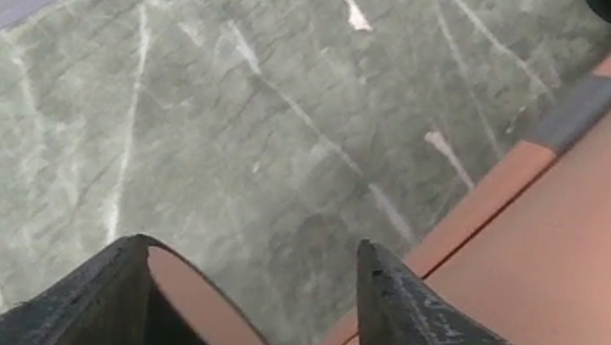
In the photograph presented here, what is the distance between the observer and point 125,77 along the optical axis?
375 millimetres

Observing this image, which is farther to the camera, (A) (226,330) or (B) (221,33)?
(B) (221,33)

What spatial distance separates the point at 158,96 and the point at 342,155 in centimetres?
9.6

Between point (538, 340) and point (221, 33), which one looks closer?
point (538, 340)

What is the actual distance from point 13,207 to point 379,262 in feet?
0.925

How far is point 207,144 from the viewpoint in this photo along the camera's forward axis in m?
0.368

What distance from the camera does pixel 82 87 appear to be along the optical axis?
1.228ft

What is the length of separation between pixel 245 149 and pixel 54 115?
0.321ft

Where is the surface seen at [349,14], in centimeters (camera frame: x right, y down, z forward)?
(2.2, -8.0, 38.2)

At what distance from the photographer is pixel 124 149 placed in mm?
368

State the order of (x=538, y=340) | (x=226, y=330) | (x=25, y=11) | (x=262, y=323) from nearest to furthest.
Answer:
(x=538, y=340)
(x=226, y=330)
(x=262, y=323)
(x=25, y=11)

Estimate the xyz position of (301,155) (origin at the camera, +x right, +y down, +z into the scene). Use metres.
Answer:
(-0.002, -0.008, 0.368)

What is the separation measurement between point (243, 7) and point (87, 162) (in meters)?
0.111

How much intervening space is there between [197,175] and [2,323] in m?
0.269

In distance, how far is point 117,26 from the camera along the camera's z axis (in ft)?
1.250

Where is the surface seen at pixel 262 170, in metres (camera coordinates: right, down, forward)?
(-0.021, -0.001, 0.366)

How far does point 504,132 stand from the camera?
0.370 metres

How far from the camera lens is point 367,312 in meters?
0.124

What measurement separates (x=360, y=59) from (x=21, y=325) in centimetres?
29.8

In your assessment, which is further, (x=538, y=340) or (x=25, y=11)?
(x=25, y=11)

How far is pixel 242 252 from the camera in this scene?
35.8 centimetres

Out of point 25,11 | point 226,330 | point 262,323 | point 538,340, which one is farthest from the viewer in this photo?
point 25,11

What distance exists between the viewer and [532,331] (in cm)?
14.6
